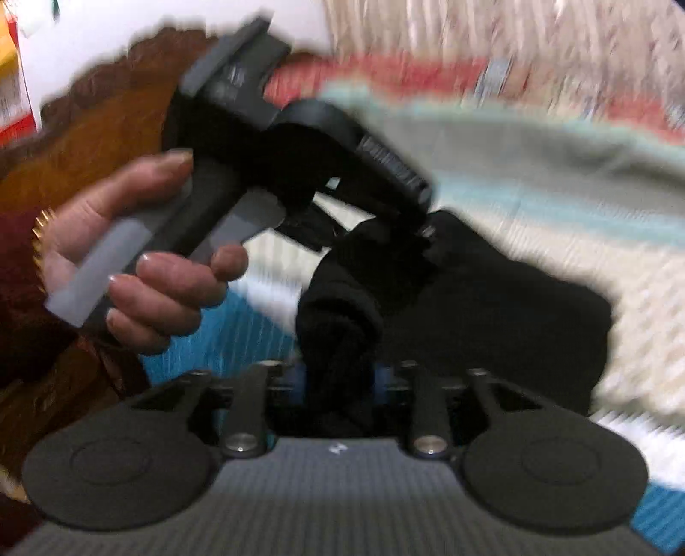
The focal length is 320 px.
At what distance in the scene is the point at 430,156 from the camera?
25.56 inches

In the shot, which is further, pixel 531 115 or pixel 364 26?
pixel 364 26

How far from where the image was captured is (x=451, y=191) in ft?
1.70

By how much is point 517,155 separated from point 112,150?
120.7 centimetres

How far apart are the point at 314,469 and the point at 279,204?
0.457 ft

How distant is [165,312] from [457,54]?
144.4 centimetres

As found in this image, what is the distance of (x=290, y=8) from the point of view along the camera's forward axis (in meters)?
1.10

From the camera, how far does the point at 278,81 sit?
952 mm

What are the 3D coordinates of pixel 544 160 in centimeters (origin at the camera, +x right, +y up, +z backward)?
(40.8, 23.4, -51.0)

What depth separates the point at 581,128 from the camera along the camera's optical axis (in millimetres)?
453

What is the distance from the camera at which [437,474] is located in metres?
0.05

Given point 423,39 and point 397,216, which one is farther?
point 423,39

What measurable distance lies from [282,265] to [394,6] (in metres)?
1.41

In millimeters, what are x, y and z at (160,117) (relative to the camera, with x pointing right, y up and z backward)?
(-644, 582, -927)

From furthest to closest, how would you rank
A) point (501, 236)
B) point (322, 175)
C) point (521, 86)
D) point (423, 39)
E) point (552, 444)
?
point (423, 39) → point (521, 86) → point (501, 236) → point (322, 175) → point (552, 444)

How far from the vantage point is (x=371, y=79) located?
923mm

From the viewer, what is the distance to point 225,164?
5.86 inches

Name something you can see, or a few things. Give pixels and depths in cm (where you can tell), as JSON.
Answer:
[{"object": "pants", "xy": [513, 308]}, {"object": "carved brown wooden board", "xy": [107, 124], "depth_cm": 80.6}]
